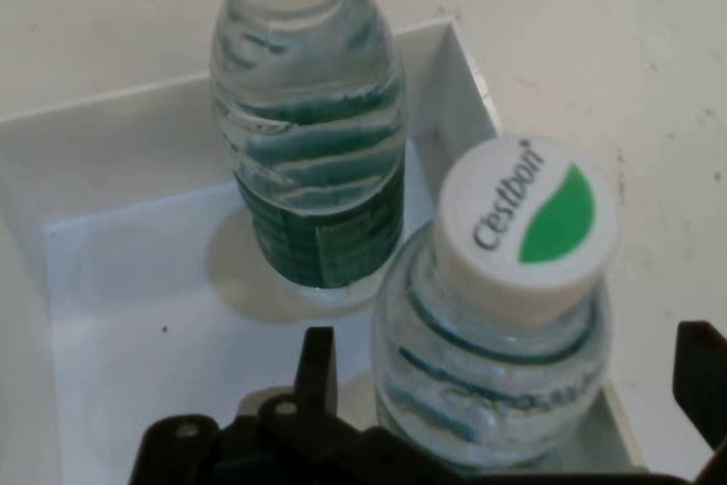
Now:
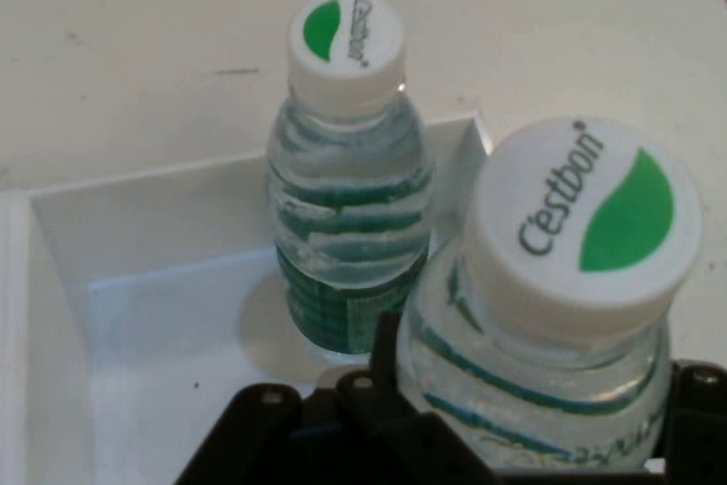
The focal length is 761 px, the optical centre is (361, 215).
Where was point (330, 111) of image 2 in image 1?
[270, 4]
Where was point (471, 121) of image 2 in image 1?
[448, 27]
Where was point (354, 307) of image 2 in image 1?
[323, 236]
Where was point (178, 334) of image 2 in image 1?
[143, 276]
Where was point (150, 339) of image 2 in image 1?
[113, 283]
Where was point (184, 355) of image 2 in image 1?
[151, 298]
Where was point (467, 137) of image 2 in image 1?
[445, 45]
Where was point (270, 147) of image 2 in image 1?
[212, 56]
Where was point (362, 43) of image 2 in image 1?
out of view
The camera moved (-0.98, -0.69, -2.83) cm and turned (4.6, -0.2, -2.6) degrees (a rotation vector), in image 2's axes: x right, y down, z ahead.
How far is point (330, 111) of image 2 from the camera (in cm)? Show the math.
In image 1: (270, 4)
Lens distortion: small
With the camera's turn undone = (270, 4) rotated by (-4.6, 0.2, 2.6) degrees = (282, 65)
Shift in x = 282 − 330 = -48 px
Pixels from centre = 282 − 361 = -79 px
Depth = (focal length × move right − pixels from centre × move ahead) ÷ shift = (761 × (-0.98) − (-79) × (-2.83)) ÷ (-48) = (-745.78 − 223.57) ÷ (-48) = -969.35 ÷ (-48) = 20.2 cm
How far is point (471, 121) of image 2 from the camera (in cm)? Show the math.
In image 1: (448, 27)
Lens distortion: small
With the camera's turn undone = (448, 27) rotated by (-4.6, 0.2, 2.6) degrees = (456, 95)
Shift in y = 95 − 121 = -26 px
Pixels from centre = 95 − 215 = -120 px
Depth = (focal length × move down − pixels from centre × move ahead) ÷ shift = (761 × (-0.69) − (-120) × (-2.83)) ÷ (-26) = (-525.09 − 339.6) ÷ (-26) = -864.69 ÷ (-26) = 33.3 cm
